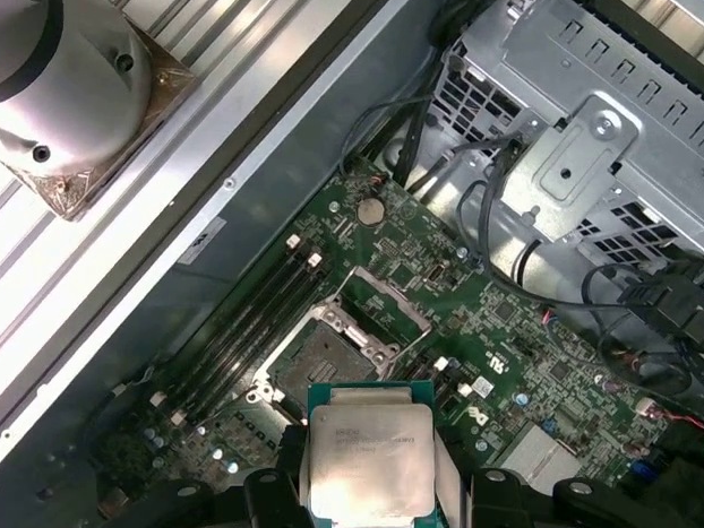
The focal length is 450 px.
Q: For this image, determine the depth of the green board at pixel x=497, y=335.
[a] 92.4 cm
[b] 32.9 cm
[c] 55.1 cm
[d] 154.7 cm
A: [b] 32.9 cm
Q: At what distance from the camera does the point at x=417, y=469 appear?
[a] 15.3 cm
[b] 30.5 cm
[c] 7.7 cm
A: [a] 15.3 cm
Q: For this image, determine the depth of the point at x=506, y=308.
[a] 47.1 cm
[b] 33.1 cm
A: [b] 33.1 cm
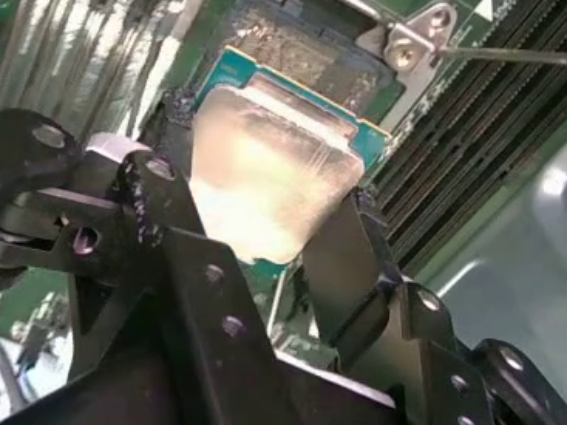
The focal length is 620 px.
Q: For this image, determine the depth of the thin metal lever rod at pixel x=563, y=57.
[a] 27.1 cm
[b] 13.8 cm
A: [b] 13.8 cm
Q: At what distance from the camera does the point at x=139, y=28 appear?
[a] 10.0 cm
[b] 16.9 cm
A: [b] 16.9 cm
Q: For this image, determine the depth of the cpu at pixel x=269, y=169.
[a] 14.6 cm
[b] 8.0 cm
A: [a] 14.6 cm
